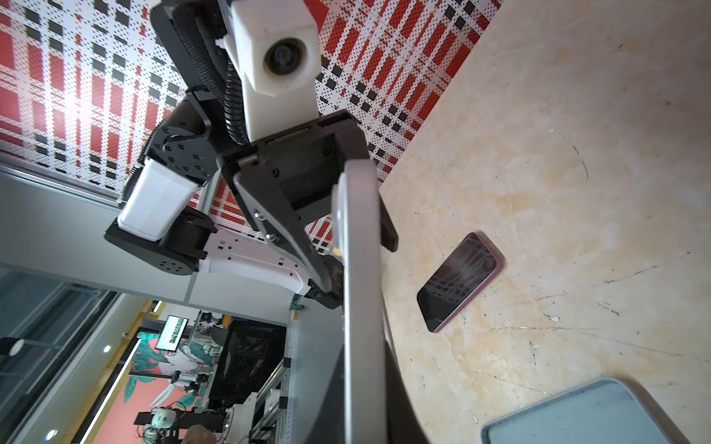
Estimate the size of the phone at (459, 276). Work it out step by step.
True size ≈ 14.8 cm
Edges: (422, 314), (492, 244)
Size in pixels = sqrt((492 - 422)^2 + (314 - 244)^2) = 99 px
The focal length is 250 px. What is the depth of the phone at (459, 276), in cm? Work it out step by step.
Depth = focal length * true size / size in pixels = 250 * 14.8 / 99 = 37.4 cm
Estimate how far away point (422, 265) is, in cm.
45.3
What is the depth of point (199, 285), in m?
0.946
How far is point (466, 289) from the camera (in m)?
0.346
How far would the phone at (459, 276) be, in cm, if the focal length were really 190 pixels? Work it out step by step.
Depth = focal length * true size / size in pixels = 190 * 14.8 / 99 = 28.4 cm
